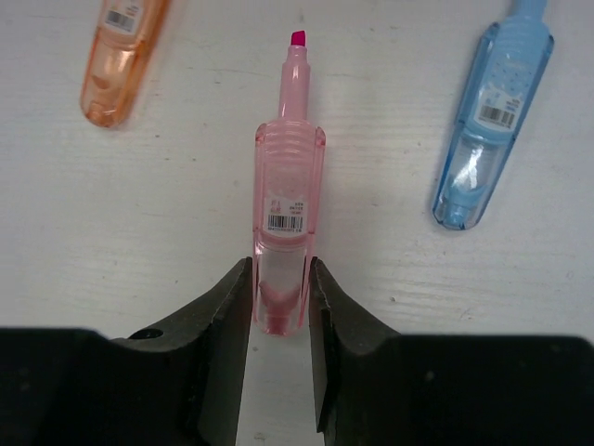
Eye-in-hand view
What's the physical length of the pink highlighter @ (290, 144)? No need to be exact. Write numbers in words.
twelve centimetres
Tell me if the pink highlighter @ (290, 144) is wider than 4 centimetres. Answer yes or no.
no
Quick one: the pink highlighter @ (290, 144) or the orange highlighter @ (131, 23), which is farther out from the camera?
the orange highlighter
Distance of the translucent blue highlighter @ (514, 51) relative to the pink highlighter @ (290, 144)? No need to be exact. Write numbers in words.
ten centimetres
